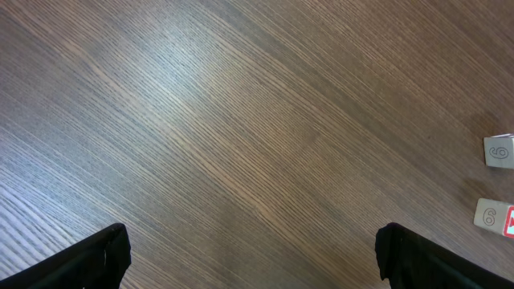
how far sideways is the pale numbered cube at (499,144) from the tool tip
[cm] No need to be exact.
Right by 24cm.
How much approach distance remains between the fingertips and the pale numbered cube at (499,144)? [cm] No need to be exact.
Approximately 16cm.
